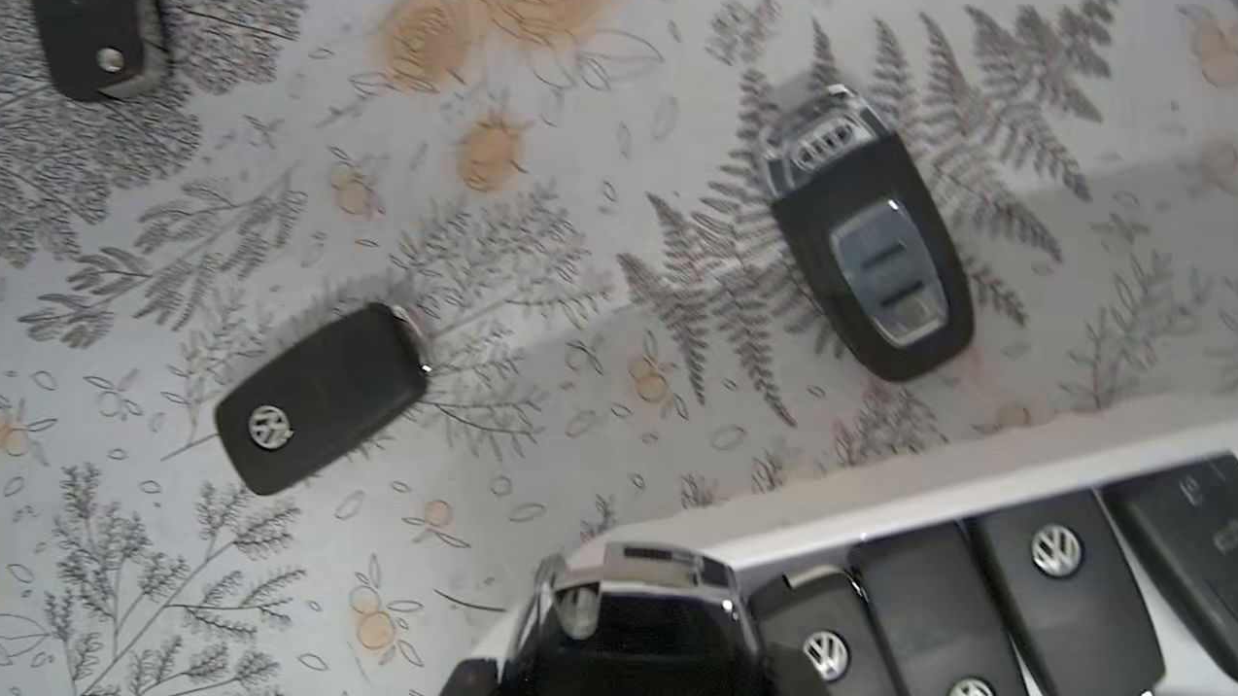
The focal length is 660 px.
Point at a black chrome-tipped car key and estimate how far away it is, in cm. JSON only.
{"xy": [854, 207], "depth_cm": 18.0}
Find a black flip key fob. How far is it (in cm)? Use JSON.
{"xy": [1229, 564], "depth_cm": 17.0}
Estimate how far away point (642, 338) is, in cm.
20.2
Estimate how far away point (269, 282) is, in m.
0.21
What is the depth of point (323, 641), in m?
0.22
